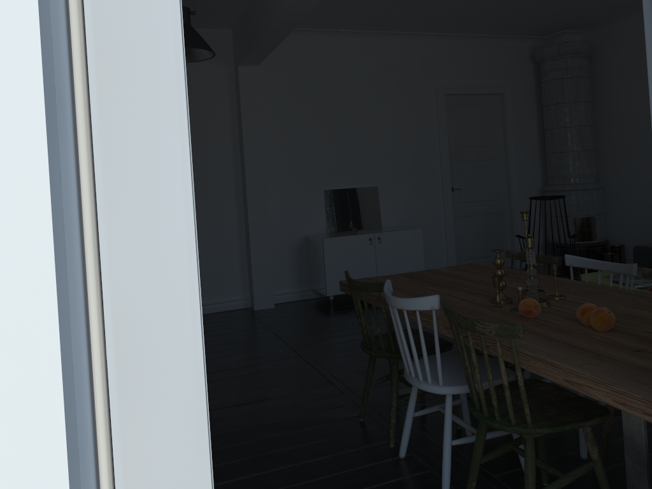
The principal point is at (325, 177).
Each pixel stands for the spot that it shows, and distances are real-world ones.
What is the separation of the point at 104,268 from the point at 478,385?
201 centimetres

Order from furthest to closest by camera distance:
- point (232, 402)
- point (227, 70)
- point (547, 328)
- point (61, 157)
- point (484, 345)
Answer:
point (227, 70) > point (232, 402) > point (547, 328) > point (484, 345) > point (61, 157)

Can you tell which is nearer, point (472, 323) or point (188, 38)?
point (472, 323)

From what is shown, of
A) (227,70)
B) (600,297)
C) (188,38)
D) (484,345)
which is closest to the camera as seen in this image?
(484,345)

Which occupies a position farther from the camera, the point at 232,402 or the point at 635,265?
the point at 232,402

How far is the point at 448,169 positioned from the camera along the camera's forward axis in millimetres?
7147

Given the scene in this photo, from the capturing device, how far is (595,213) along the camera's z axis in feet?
23.3

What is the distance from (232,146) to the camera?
6.22 meters

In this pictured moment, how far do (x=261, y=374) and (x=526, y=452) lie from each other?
2387 mm

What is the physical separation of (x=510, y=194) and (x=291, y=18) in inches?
169

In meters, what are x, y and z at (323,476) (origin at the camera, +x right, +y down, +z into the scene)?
(-0.01, 1.36, 2.55)

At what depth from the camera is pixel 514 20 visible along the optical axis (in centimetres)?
666

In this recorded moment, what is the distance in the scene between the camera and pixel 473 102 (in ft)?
24.3

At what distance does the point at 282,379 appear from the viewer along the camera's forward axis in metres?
3.86

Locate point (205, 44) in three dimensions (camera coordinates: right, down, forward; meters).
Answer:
(-0.70, -0.77, 3.26)

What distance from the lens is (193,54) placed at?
11.4 feet

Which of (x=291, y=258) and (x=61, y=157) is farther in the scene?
(x=291, y=258)

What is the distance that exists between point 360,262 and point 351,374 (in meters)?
2.29

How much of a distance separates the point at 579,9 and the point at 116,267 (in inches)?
279

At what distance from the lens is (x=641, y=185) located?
685 cm

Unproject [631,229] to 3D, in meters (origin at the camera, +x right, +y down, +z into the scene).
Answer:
(3.82, 0.65, 7.02)

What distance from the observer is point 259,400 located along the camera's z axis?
350cm

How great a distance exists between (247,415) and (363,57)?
4626 mm
